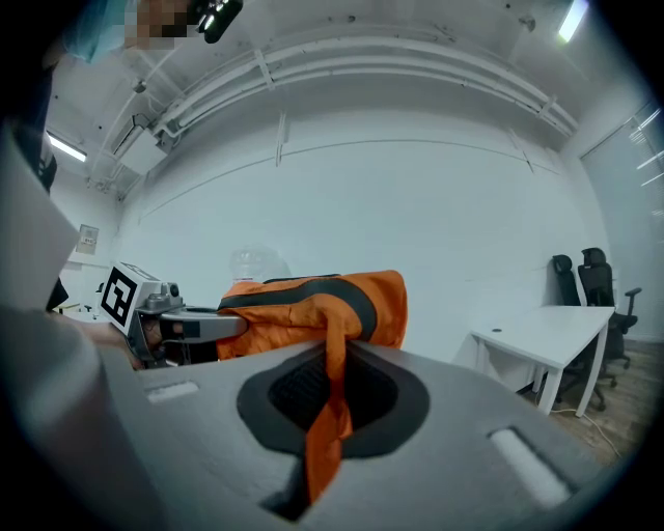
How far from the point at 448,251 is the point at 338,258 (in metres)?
0.704

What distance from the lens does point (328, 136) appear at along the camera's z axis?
1093 mm

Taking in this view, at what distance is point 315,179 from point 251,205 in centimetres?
52.5

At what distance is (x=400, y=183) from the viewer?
0.968m

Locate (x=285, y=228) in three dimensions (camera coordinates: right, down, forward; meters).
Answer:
(-0.330, -0.213, 1.015)

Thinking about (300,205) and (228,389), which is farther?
(300,205)

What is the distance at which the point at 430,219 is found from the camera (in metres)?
0.911

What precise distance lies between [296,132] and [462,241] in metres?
1.580

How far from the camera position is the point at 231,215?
1.093m

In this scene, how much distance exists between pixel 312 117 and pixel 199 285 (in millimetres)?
1781

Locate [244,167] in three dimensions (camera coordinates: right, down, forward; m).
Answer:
(-0.802, -0.822, 1.156)

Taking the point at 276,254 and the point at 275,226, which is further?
the point at 275,226

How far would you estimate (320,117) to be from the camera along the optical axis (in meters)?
1.143

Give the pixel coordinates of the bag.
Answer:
(310,310)

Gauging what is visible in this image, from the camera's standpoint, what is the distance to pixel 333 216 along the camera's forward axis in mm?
988

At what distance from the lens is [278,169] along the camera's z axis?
3.603ft

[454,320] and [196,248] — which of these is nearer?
[454,320]

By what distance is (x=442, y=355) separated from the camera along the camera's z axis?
778mm
